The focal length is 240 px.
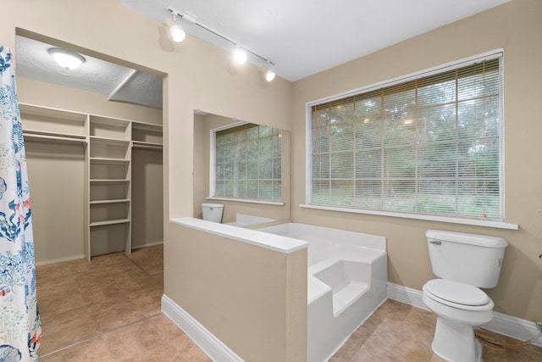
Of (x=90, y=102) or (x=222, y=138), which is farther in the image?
(x=90, y=102)

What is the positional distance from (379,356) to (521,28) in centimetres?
259

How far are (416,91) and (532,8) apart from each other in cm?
85

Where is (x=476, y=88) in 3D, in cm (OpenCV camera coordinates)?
(172, -77, 200)

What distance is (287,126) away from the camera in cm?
318

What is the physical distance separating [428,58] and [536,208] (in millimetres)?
1474

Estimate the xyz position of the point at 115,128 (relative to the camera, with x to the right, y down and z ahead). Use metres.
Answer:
(-2.47, -0.83, 3.79)

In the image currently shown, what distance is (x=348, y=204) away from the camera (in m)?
2.73

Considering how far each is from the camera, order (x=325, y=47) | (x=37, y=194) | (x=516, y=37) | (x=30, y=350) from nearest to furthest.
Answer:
(x=30, y=350) → (x=516, y=37) → (x=325, y=47) → (x=37, y=194)

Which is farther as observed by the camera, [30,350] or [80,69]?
[80,69]

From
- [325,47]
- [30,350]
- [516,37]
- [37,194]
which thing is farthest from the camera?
[37,194]

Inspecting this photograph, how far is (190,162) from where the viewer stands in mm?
2166

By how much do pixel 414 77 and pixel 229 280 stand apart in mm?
2419

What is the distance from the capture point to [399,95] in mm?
2395

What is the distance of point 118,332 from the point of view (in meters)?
1.81

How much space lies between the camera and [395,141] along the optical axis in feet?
7.85

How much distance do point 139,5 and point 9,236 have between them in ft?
5.72

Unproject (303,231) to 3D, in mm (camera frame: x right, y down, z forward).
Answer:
(418, 651, 3057)

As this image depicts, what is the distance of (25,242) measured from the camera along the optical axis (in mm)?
1376

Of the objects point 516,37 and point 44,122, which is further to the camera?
point 44,122

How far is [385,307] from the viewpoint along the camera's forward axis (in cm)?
223

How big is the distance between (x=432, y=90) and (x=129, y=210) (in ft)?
13.8

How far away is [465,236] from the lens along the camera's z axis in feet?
6.14
